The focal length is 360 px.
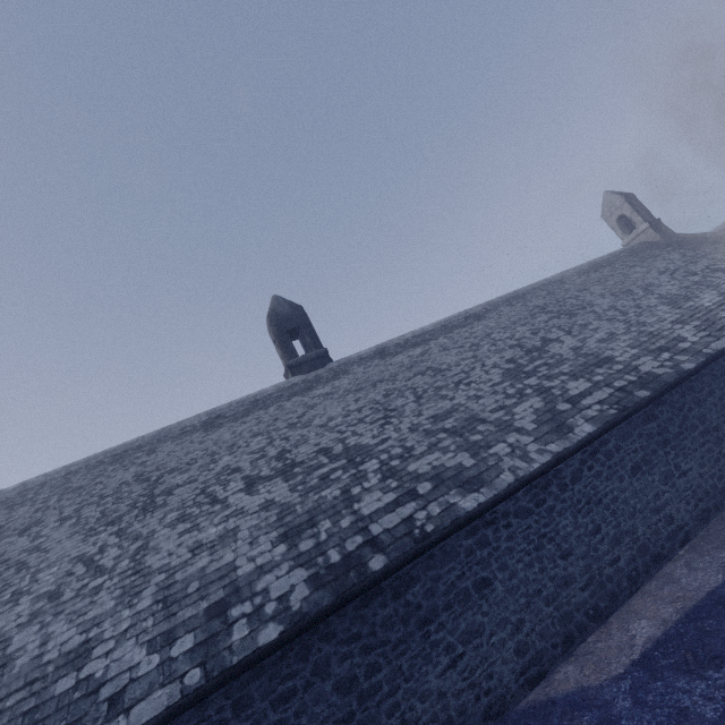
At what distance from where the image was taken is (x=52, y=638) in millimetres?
6387

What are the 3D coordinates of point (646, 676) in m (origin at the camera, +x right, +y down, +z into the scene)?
(4.20, 4.65, 5.37)

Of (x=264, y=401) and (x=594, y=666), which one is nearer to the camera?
(x=594, y=666)

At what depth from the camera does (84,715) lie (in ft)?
17.2

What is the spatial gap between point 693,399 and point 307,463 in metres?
10.3

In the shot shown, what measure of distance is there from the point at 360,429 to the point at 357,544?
385cm

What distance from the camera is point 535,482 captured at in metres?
7.78

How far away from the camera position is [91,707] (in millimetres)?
5309

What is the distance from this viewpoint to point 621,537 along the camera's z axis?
301 inches

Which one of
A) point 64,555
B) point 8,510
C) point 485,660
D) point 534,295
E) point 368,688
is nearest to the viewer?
point 368,688

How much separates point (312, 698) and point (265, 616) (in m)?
1.34

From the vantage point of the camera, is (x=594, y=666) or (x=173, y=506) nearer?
(x=594, y=666)

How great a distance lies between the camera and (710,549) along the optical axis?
7.31 meters

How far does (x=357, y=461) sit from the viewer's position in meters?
9.13

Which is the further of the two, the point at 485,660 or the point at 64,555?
the point at 64,555

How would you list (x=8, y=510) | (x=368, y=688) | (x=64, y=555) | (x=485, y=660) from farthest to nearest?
(x=8, y=510) → (x=64, y=555) → (x=485, y=660) → (x=368, y=688)

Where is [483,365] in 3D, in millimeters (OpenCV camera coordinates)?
(4155, 98, 12484)

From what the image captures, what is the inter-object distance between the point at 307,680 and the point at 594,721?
13.7 ft

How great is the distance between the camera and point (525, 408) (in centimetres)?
970

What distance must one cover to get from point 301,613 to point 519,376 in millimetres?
8725

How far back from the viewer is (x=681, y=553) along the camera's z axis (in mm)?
7684

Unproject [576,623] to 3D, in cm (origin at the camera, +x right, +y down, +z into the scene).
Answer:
(400, 489, 679)

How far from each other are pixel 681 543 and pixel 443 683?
6.05 meters
